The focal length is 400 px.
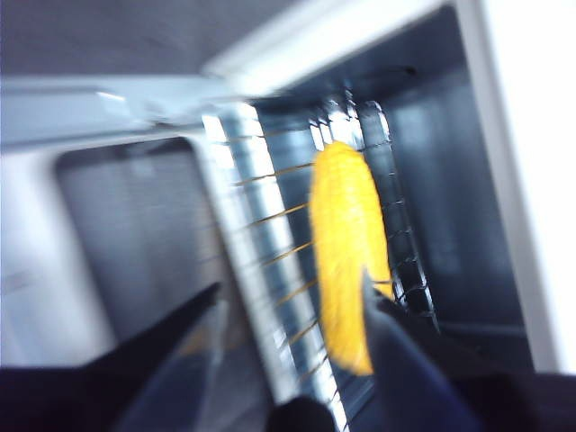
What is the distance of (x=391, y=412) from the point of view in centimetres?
9.6

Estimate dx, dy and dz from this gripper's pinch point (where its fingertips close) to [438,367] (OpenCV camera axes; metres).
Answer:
(0.029, 0.004, -0.053)

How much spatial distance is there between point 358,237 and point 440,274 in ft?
0.639

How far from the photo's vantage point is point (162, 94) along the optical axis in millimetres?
273

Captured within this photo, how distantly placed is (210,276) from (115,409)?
0.235 m

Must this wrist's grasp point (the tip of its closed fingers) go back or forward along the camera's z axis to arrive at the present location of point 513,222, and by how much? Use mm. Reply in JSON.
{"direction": "forward", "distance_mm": 42}

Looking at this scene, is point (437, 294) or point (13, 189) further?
point (437, 294)

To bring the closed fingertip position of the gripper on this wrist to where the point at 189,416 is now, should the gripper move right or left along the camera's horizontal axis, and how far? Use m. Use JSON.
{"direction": "left", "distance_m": 0.021}

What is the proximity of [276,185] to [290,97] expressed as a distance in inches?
2.49

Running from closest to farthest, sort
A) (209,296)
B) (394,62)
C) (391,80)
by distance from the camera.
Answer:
(209,296) < (394,62) < (391,80)

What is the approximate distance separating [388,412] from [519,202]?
11.9cm

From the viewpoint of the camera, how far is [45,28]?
0.746 ft

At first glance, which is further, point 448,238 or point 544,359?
point 448,238

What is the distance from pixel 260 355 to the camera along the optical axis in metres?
0.311

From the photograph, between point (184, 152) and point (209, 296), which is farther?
point (184, 152)

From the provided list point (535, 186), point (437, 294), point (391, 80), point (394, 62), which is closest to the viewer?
point (535, 186)

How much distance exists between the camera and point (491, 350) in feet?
1.217

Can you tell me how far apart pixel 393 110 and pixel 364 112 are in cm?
2.7

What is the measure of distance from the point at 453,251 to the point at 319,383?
17.5 cm

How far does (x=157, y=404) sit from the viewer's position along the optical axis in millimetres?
70

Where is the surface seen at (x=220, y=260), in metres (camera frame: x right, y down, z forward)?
(-0.054, 0.034, 0.296)

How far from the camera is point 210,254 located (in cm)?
28.9

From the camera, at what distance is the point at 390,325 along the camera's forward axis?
101 mm

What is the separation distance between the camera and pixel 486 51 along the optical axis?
163 mm

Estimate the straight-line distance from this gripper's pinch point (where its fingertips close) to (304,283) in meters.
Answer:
0.154

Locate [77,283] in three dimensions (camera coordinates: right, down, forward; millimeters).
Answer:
(-120, 38, 225)

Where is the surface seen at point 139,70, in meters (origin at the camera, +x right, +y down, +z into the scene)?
(-0.102, -0.094, 0.267)
